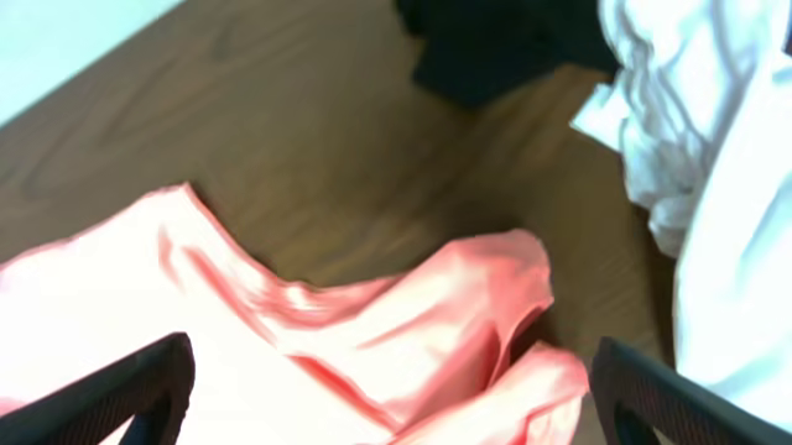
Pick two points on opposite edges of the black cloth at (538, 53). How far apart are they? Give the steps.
True span ≈ 13.1 cm
Edge pixels: (423, 53), (611, 53)
Span in pixels = 611 - 423 = 188 px
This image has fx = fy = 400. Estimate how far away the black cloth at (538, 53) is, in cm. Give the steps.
Distance from the camera = focal length · true span / span in pixels = 400 · 13.1 / 188 = 27.9 cm
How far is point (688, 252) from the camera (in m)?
0.194
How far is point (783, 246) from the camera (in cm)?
18.3
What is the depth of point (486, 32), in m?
0.282
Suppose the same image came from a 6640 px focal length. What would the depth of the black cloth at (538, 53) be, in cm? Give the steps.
Distance from the camera = focal length · true span / span in pixels = 6640 · 13.1 / 188 = 462.7 cm
